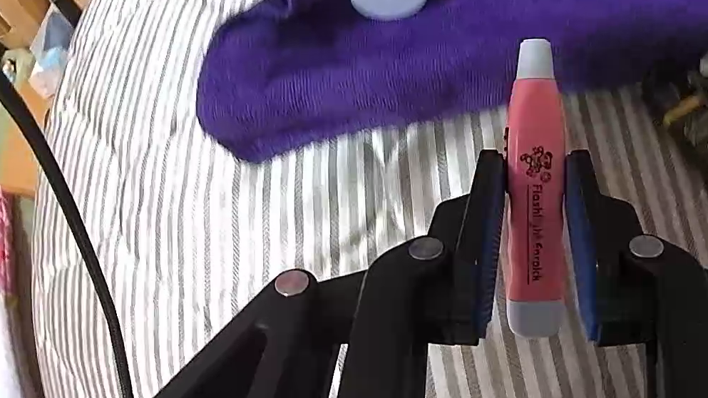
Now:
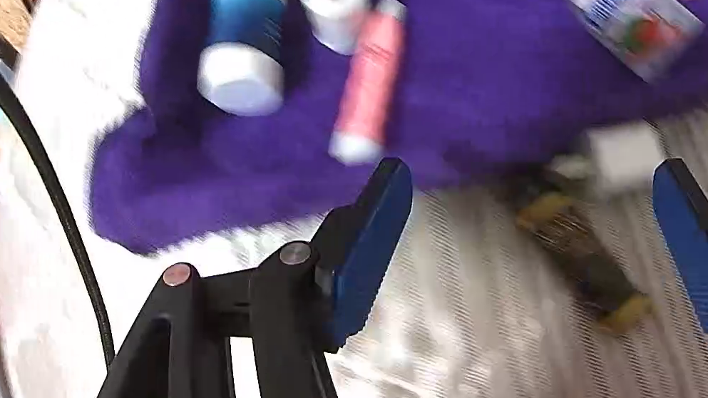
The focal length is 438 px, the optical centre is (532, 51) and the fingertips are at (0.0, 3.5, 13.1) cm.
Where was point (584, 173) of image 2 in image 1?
out of view
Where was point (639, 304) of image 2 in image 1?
out of view
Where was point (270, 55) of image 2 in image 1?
out of view
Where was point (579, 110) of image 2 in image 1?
[701, 27]
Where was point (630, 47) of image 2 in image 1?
out of view
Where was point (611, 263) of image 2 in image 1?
out of view
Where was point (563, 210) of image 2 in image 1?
[700, 110]
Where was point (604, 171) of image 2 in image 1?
out of view
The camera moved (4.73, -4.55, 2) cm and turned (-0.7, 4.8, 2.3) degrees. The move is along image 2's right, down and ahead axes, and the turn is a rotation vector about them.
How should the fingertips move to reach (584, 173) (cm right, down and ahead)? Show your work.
Same point in image 1: out of view, so can't triangulate
Depth ≈ 17.4 cm
Right of the camera ≈ 2.1 cm
Down from the camera ≈ 5.0 cm
Offset = (right, down, depth) − fingertips = (2.1, 5.0, 17.4) − (0.0, 3.5, 13.1) = (2.1, 1.5, 4.3) cm
Between the fingers? no
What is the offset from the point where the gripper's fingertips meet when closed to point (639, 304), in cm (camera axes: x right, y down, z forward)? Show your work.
Same point in image 1: out of view, so can't triangulate
Depth ≈ 15.5 cm
Right of the camera ≈ 4.4 cm
Down from the camera ≈ 10.4 cm
Offset = (right, down, depth) − fingertips = (4.4, 10.4, 15.5) − (0.0, 3.5, 13.1) = (4.4, 6.9, 2.4) cm
Between the fingers? no
